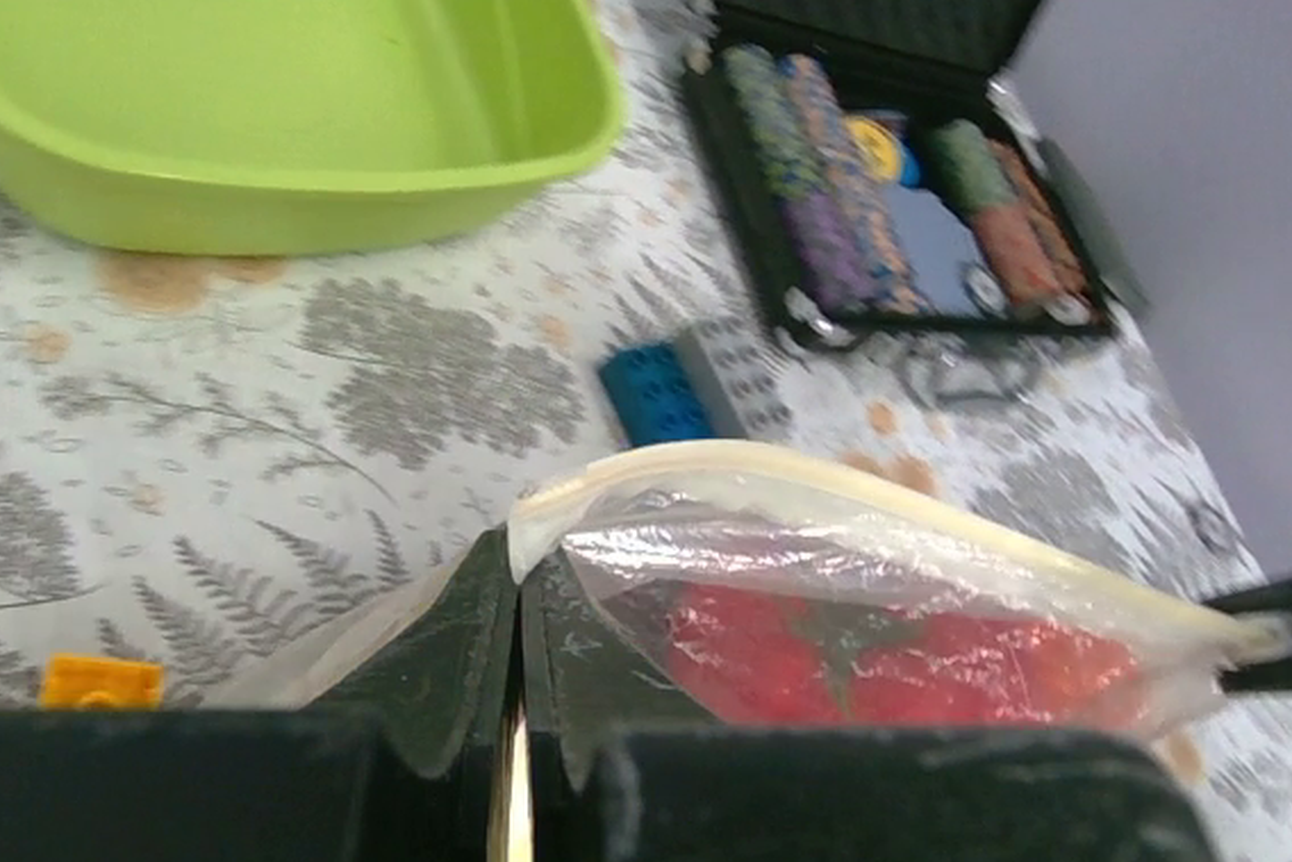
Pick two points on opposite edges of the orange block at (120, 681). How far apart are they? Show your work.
True size ≈ 3.4 cm
Edges: (42, 681), (164, 681)
Size in pixels = 164 − 42 = 122 px
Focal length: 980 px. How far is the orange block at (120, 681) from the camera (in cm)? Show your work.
Distance from the camera = focal length × true size / size in pixels = 980 × 3.4 / 122 = 27.3 cm
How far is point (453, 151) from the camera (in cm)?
47.9
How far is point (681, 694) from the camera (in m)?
0.085
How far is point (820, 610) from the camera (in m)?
0.179
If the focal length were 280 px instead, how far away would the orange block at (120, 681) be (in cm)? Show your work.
Distance from the camera = focal length × true size / size in pixels = 280 × 3.4 / 122 = 7.8 cm
